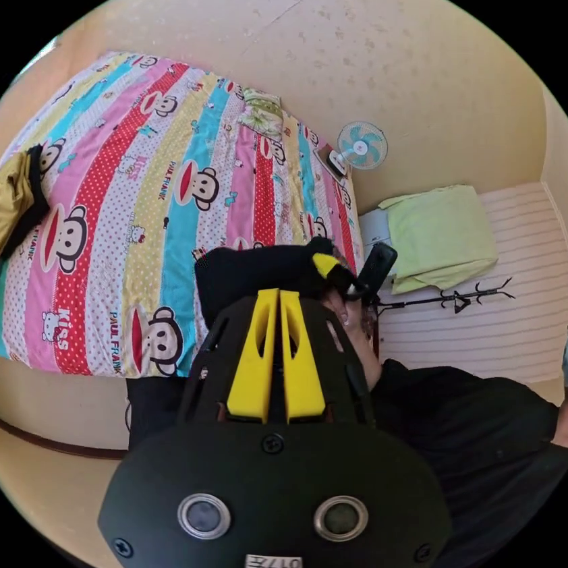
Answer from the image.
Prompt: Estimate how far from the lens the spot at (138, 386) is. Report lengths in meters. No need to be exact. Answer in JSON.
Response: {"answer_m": 0.37}

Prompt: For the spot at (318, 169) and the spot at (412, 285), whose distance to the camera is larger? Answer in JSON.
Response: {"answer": "spot at (412, 285)"}

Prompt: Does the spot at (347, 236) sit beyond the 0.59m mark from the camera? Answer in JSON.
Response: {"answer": true}

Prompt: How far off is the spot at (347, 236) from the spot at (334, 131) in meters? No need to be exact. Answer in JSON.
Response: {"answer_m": 0.85}

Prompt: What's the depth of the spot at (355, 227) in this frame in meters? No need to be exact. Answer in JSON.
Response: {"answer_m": 1.15}

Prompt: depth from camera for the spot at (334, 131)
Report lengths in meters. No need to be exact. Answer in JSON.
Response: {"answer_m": 1.11}

